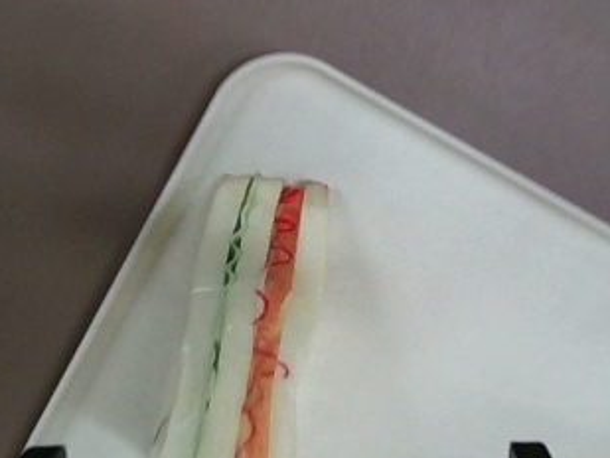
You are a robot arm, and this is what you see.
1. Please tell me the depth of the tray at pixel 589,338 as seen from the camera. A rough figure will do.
35 cm
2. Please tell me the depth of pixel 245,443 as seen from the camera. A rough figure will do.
27 cm
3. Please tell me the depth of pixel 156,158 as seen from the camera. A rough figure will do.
33 cm
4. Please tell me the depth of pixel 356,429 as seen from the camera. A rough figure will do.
36 cm
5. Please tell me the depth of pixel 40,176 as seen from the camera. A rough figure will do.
34 cm
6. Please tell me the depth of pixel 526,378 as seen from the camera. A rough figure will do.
35 cm
